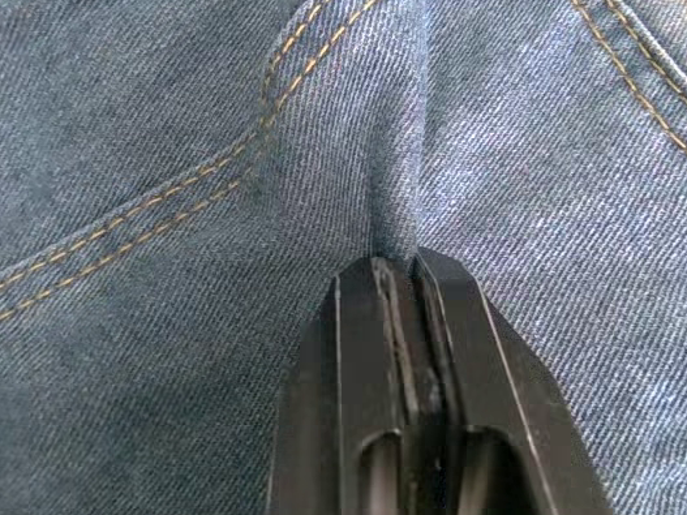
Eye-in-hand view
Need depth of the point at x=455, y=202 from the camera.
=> 9.7cm
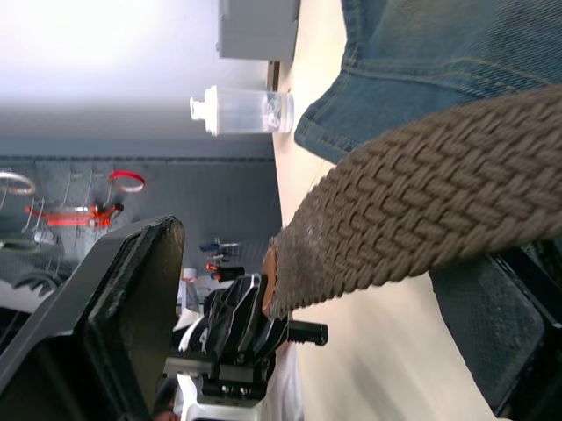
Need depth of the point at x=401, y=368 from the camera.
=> 25.4cm
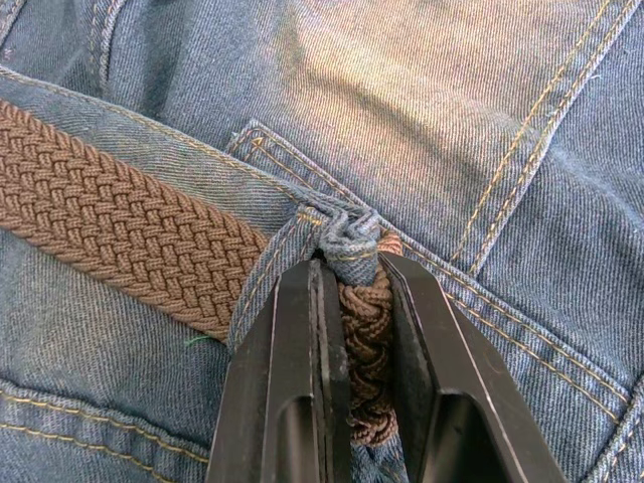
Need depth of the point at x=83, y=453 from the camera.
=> 9.6cm
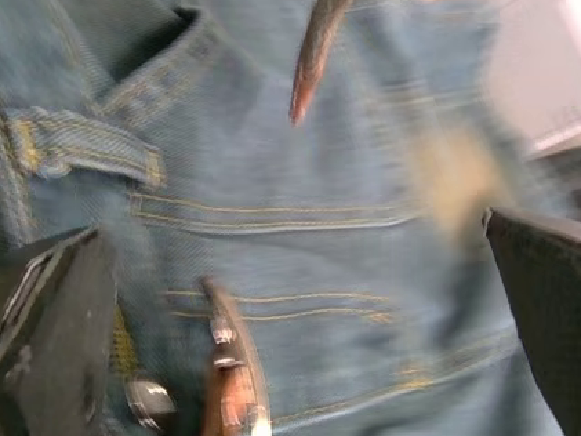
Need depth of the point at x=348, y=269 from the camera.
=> 23.2cm
